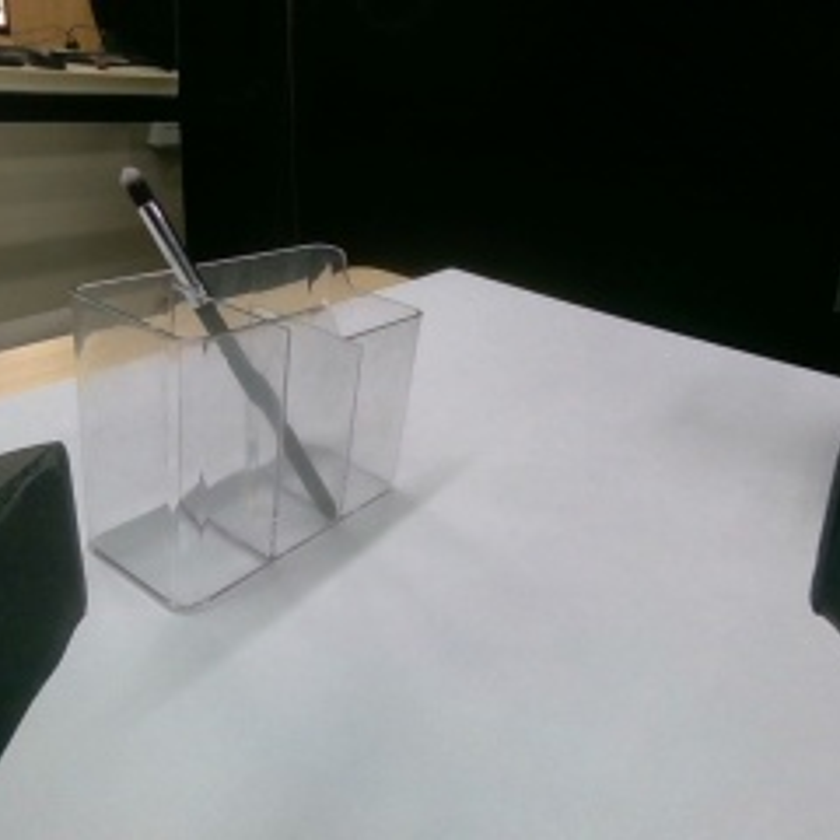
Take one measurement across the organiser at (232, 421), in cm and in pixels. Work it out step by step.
Actual size ≈ 14.9 cm
Edge pixels: (154, 592), (286, 249)
Apparent size = √((286 - 154)² + (592 - 249)²) = 368 px
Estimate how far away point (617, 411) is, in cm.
46.4
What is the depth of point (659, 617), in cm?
29.0
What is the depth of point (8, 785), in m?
0.20
